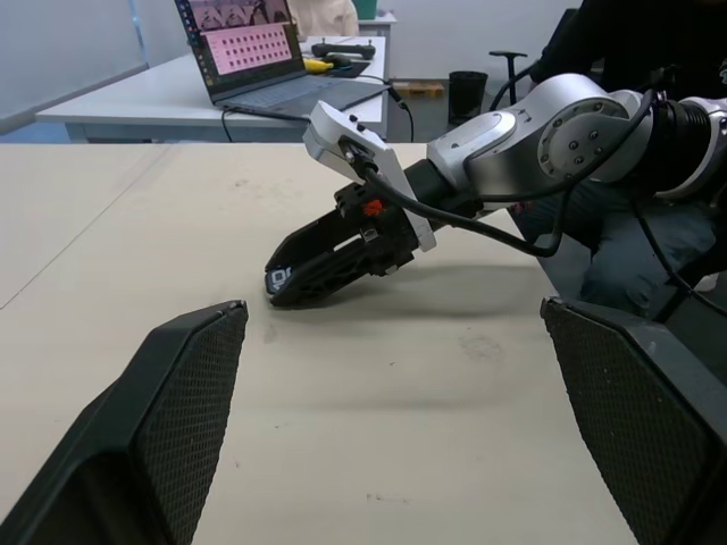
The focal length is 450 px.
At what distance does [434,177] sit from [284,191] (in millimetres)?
227

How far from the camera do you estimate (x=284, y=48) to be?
100.8 centimetres

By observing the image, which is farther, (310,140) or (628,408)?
(310,140)

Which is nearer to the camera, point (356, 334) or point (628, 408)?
point (628, 408)

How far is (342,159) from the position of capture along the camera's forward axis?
265mm

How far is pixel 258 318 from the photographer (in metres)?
0.303

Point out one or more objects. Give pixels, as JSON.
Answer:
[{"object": "seated person", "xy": [636, 215]}]

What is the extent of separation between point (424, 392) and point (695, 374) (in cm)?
19.4

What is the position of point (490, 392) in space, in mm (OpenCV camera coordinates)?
(74, 67, 252)

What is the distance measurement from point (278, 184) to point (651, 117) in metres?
0.350

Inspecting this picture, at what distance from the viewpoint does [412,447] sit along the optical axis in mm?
221

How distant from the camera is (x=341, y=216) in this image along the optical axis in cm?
29.2

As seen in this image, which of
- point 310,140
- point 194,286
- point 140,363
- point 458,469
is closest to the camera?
point 140,363

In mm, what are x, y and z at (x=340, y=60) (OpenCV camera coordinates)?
(-50, -568, 1183)

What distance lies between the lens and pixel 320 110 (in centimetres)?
25.2

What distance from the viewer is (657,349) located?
2.73 inches

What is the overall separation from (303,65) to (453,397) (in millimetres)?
1009

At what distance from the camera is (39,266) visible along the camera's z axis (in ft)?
1.186
